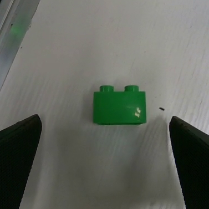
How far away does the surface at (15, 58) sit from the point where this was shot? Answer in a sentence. From the lens, the surface at (15, 58) is about 16.9 cm away.
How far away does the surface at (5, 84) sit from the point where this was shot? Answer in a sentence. From the lens, the surface at (5, 84) is about 16.6 cm away.
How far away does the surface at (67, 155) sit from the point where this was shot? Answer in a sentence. From the lens, the surface at (67, 155) is about 15.8 cm away.
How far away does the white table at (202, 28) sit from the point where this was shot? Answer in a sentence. From the lens, the white table at (202, 28) is about 16.4 cm away.
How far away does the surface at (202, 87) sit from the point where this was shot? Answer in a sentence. From the lens, the surface at (202, 87) is about 15.9 cm away.
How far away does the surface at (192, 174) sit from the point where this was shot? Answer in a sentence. From the lens, the surface at (192, 174) is about 10.5 cm away.
